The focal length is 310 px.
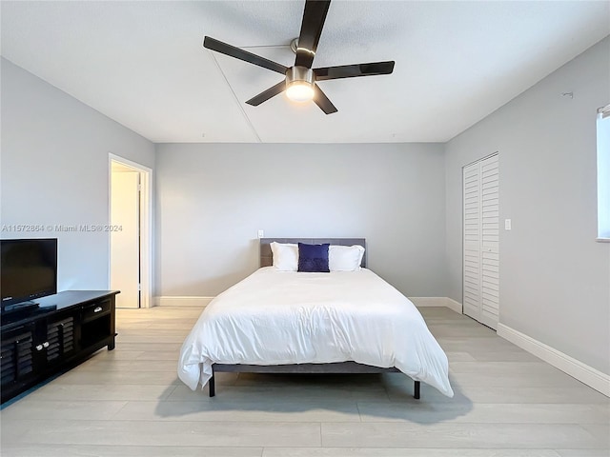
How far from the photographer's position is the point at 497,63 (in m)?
2.44

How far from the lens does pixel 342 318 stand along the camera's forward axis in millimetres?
2061

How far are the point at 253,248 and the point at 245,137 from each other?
63.8 inches

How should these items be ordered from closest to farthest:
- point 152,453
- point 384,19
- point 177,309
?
point 152,453 → point 384,19 → point 177,309

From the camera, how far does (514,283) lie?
3150mm

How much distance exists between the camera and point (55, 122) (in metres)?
2.87

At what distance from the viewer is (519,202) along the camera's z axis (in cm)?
305

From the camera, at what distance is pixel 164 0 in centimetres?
179

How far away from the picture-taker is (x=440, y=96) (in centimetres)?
305

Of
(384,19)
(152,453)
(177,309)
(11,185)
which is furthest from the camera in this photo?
(177,309)

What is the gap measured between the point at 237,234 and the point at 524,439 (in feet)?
12.6

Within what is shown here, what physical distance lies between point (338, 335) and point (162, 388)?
1.35 metres

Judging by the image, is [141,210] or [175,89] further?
[141,210]

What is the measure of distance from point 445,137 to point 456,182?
2.15ft

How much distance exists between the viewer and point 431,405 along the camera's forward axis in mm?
2025

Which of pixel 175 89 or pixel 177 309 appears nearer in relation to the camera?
pixel 175 89

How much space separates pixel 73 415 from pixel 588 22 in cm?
408

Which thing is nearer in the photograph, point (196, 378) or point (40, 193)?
point (196, 378)

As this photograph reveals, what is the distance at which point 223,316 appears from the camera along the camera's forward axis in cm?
208

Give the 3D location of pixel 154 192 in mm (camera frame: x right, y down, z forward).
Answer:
(-2260, -538, 4668)

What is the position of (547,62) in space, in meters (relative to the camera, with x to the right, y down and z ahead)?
(1.90, -1.30, 2.43)

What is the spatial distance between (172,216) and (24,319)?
267 cm

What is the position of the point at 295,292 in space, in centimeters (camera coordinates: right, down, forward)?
(-7, 52, 251)
